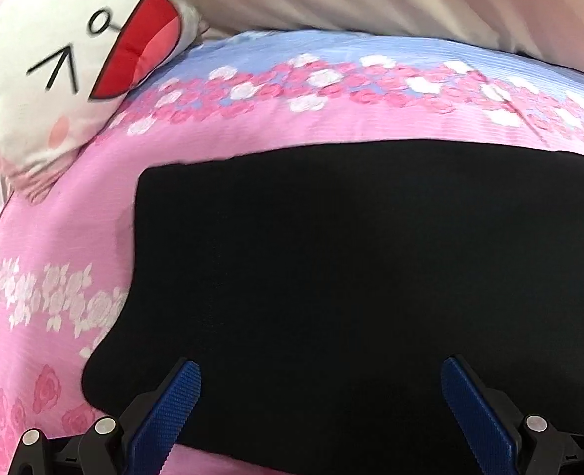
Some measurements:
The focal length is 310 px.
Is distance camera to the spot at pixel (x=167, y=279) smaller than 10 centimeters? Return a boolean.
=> False
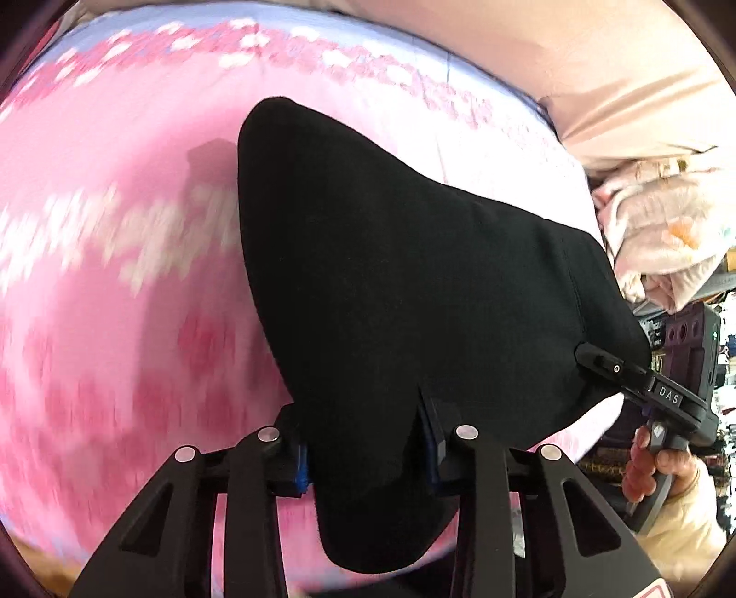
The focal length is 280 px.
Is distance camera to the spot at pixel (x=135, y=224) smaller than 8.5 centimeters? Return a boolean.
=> False
